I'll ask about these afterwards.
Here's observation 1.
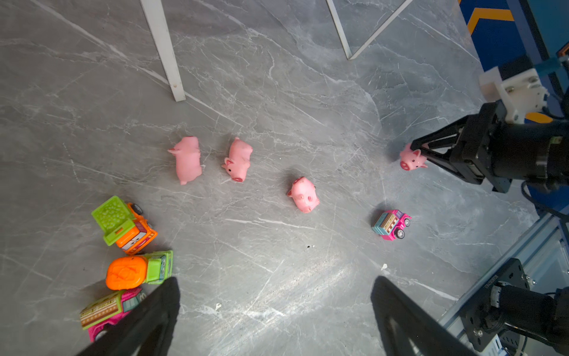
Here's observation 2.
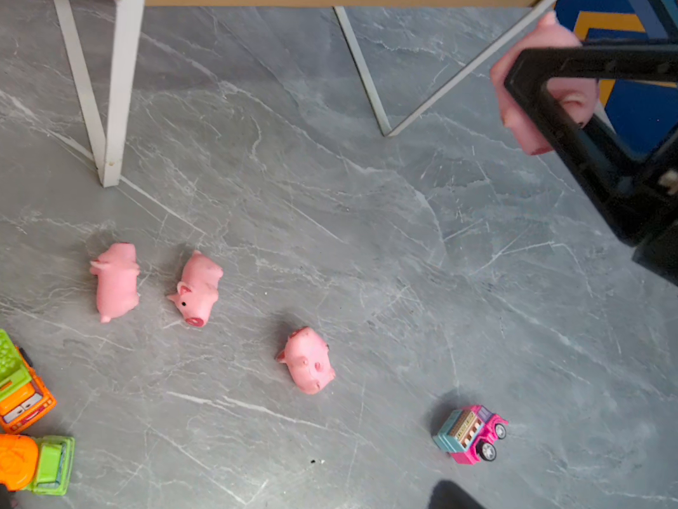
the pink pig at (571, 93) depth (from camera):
8 inches
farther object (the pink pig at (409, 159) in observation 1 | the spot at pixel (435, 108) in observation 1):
the spot at pixel (435, 108) in observation 1
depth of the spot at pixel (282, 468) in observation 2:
12 inches
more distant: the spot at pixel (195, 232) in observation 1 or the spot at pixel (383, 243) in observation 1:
the spot at pixel (383, 243) in observation 1
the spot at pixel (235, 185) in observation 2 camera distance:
14 inches
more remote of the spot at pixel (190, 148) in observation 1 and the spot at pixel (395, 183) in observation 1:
the spot at pixel (395, 183) in observation 1
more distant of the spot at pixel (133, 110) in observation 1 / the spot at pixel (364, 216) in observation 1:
the spot at pixel (364, 216) in observation 1
